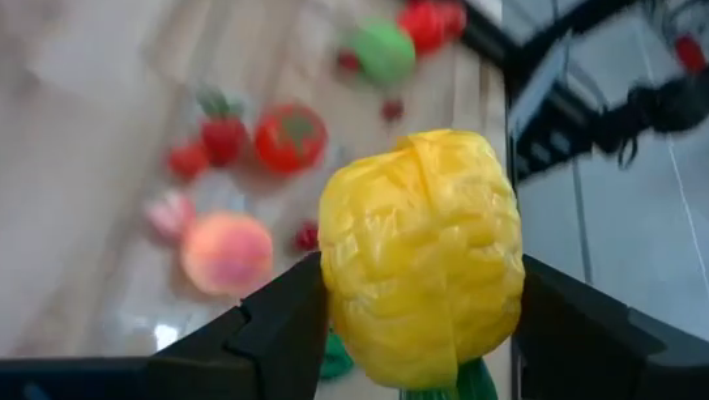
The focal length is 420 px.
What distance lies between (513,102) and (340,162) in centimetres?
33.2

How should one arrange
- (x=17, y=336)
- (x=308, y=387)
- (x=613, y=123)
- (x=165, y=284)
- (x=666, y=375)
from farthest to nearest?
1. (x=613, y=123)
2. (x=165, y=284)
3. (x=17, y=336)
4. (x=308, y=387)
5. (x=666, y=375)

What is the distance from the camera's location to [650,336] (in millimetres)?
62

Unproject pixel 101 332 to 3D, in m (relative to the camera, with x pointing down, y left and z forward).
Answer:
(0.074, 0.141, 0.244)

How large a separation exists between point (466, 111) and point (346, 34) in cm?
18.1

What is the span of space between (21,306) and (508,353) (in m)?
0.392

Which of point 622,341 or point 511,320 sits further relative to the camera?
point 511,320

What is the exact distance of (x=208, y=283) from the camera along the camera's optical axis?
252 millimetres

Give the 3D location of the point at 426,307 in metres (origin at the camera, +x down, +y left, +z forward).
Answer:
(0.021, -0.014, 0.083)

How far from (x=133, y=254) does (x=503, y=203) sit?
0.247 metres

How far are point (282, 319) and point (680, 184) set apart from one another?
3.150 m

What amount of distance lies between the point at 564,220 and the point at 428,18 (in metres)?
2.130

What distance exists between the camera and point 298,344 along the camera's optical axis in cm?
7.9

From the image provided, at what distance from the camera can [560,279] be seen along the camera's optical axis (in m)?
0.086

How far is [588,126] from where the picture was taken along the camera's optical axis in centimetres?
68.3

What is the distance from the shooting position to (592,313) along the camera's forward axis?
70mm

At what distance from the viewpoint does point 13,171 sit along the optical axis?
247 mm

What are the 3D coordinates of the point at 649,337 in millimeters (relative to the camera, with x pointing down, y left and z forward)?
(21, -45, 61)

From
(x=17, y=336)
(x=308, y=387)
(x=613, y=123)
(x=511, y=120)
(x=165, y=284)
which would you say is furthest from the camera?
(x=613, y=123)

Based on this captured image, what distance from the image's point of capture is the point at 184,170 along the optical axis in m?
0.288

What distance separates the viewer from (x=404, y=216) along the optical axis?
8.2 cm

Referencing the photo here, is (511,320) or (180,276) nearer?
(511,320)

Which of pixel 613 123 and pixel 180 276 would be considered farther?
pixel 613 123
